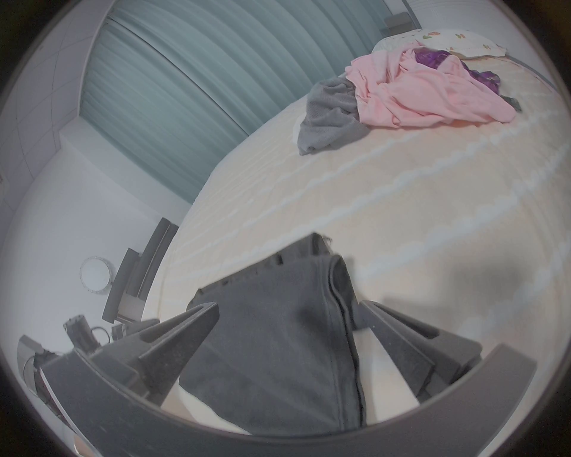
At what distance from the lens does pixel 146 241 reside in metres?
1.859

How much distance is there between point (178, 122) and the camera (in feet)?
4.082

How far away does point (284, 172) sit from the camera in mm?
326

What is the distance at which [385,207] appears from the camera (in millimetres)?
145

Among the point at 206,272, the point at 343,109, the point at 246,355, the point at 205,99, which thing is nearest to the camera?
the point at 246,355

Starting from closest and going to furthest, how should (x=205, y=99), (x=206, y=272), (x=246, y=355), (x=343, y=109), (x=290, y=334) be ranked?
(x=290, y=334) → (x=246, y=355) → (x=343, y=109) → (x=206, y=272) → (x=205, y=99)

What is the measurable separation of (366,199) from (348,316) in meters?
0.126

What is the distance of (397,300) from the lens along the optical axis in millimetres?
99

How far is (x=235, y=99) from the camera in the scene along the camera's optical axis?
1.096 metres

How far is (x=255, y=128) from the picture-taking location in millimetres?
1319

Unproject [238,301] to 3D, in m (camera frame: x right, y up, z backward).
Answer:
(-0.061, -0.095, -0.185)

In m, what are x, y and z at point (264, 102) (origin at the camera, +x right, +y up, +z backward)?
(-0.183, 1.106, -1.114)

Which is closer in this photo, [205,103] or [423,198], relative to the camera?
[423,198]

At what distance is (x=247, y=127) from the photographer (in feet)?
4.327

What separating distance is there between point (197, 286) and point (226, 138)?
160.3 centimetres

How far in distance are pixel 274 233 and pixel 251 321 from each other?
128mm

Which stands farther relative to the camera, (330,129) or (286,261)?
(330,129)

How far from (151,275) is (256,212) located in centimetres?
230.8

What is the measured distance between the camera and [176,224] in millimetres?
2088

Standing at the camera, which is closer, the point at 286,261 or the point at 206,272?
the point at 286,261

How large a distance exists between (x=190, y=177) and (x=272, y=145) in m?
1.939

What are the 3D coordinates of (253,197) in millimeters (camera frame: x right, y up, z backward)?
(-75, 74, -357)

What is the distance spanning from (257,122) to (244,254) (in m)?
1.473
